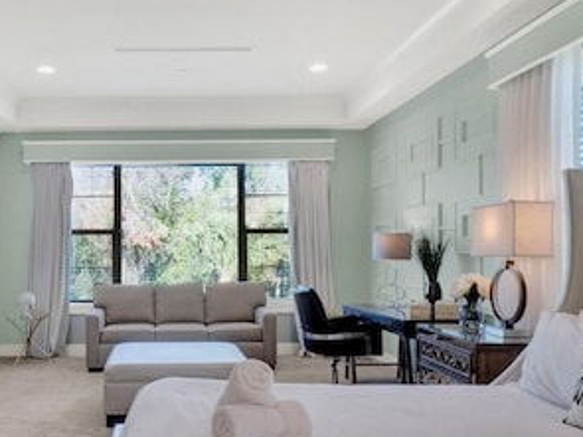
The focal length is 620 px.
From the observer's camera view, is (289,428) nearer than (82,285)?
Yes

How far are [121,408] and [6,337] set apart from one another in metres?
3.18

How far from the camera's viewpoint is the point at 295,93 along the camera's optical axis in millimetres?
6707

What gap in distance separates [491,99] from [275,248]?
334 centimetres

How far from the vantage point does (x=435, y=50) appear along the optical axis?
4695 millimetres

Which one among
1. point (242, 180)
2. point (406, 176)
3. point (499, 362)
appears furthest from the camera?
point (242, 180)

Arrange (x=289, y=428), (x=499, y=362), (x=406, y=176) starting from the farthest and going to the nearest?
(x=406, y=176)
(x=499, y=362)
(x=289, y=428)

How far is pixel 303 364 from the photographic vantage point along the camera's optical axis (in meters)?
6.26

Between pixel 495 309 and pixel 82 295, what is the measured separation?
4642 millimetres

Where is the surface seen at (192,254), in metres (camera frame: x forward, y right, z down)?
(7.10, -1.19, 0.42)

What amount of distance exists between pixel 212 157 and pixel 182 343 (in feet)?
8.14

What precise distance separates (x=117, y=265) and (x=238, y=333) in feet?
6.35

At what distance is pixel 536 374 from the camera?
2.48 meters

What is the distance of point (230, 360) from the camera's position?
4.25 m

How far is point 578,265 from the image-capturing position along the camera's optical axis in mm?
2930

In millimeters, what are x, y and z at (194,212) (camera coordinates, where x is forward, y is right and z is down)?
(7125, -1167, -64)

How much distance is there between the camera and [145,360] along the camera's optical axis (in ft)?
13.6

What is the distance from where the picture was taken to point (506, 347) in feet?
10.4

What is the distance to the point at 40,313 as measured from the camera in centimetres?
637

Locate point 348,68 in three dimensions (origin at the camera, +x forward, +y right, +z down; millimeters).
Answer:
(5848, 457, -1348)

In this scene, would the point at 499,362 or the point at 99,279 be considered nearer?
the point at 499,362

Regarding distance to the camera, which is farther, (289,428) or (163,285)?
(163,285)

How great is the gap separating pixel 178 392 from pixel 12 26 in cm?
320
